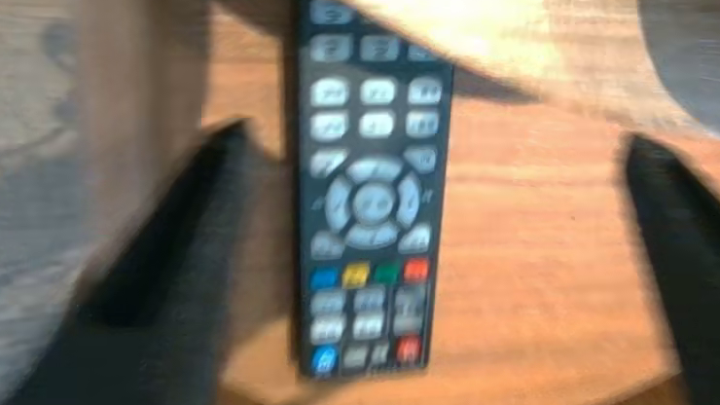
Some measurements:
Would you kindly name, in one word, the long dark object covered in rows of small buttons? Remote
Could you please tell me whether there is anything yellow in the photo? Yes, there is a small yellow button in view.
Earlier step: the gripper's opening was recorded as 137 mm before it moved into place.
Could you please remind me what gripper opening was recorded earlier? The recorded gripper opening was 137 mm.
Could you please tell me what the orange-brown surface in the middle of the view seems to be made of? It seems to be made of wood.
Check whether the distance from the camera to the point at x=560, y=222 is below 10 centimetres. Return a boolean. false
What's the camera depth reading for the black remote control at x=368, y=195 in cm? about 20.2 centimetres
